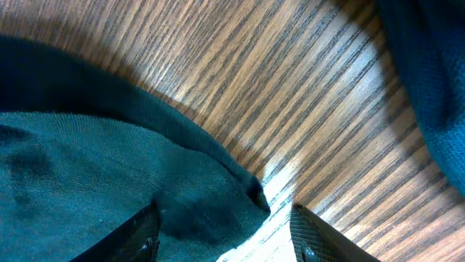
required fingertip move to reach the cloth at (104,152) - Left: 4.3 cm; up: 3.1 cm; back: 0.2 cm.
